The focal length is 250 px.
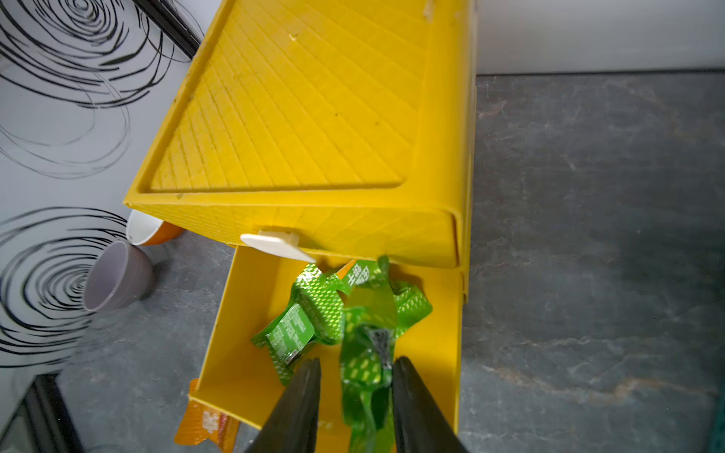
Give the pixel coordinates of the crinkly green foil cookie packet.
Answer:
[367,352]

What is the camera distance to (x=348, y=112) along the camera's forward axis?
103mm

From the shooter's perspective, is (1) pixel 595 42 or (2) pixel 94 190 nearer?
(1) pixel 595 42

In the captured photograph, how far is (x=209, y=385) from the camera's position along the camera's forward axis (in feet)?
0.644

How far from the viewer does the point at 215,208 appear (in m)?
0.119

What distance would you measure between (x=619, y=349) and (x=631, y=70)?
0.937ft

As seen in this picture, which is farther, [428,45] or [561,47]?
[561,47]

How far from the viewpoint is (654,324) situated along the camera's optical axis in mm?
202

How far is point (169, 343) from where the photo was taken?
1.340 ft

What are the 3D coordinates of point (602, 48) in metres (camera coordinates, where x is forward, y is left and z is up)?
(0.286, -0.281, 0.187)

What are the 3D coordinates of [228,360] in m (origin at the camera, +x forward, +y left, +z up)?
(0.213, 0.107, -0.106)

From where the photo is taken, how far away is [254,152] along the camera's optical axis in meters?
0.121

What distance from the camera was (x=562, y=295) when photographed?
0.232 meters

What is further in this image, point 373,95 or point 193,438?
point 193,438

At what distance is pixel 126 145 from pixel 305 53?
0.644 m

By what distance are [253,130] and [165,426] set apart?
1.445ft

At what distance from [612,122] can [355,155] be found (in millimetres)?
328

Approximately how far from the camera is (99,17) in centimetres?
48.3
